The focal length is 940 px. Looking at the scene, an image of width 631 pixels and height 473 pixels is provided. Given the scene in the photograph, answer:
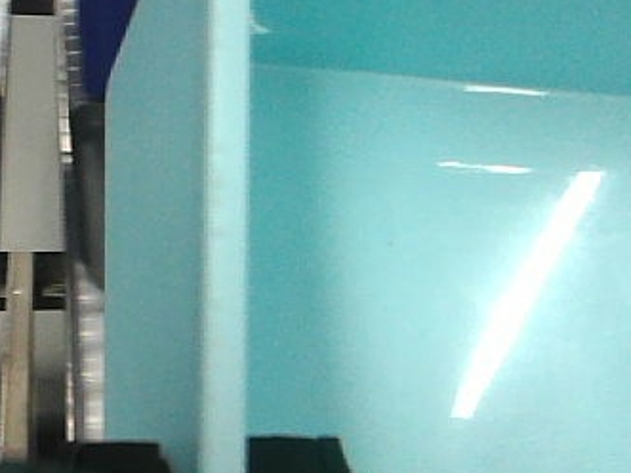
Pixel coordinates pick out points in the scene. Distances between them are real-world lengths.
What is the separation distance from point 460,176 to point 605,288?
4.3 centimetres

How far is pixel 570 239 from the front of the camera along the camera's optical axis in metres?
0.241

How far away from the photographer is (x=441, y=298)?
0.745 ft

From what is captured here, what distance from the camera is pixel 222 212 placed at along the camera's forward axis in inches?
4.23

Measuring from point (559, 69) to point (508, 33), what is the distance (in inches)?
0.74

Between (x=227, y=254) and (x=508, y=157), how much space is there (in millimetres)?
150

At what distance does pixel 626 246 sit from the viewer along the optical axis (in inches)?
9.66

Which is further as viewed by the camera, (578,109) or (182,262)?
(578,109)

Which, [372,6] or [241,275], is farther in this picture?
[372,6]

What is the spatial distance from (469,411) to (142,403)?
88mm

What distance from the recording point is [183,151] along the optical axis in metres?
0.128

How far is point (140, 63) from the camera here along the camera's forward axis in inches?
7.77

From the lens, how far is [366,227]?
0.229 metres

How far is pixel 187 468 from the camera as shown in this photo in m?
0.102

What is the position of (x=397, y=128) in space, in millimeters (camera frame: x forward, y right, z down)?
(241, 20, -27)

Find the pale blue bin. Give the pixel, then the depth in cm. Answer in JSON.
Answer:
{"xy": [529, 292], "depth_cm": 23.3}

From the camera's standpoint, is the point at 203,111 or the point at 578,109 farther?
the point at 578,109

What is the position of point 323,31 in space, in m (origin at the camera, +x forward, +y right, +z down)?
(0.234, 0.002, -0.051)
